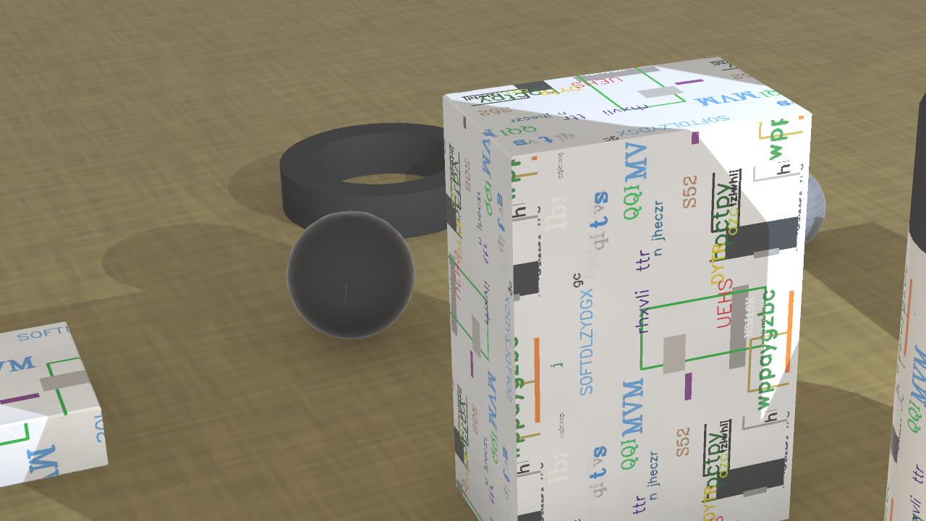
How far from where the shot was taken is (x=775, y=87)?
42.26 inches

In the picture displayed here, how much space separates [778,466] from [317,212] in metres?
0.335

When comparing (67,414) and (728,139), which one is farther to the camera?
(67,414)

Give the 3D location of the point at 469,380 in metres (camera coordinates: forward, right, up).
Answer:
(0.618, 0.002, -0.043)

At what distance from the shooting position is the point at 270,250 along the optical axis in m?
0.867

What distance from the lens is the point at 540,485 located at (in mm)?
587

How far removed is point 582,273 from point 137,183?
45.4 centimetres

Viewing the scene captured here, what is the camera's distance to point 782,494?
62.5 cm

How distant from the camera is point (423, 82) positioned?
1103mm

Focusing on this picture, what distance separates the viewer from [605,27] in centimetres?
120.1

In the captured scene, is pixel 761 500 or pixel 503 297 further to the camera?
pixel 761 500

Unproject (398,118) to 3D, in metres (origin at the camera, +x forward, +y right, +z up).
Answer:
(1.042, -0.038, 0.085)

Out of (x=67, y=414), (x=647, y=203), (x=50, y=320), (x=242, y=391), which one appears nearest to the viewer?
(x=647, y=203)

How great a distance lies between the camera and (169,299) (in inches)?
32.20

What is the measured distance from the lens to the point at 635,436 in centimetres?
59.3

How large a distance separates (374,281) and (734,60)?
18.12 inches

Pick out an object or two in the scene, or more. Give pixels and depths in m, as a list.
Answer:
- ball (350, 275): 0.740 m
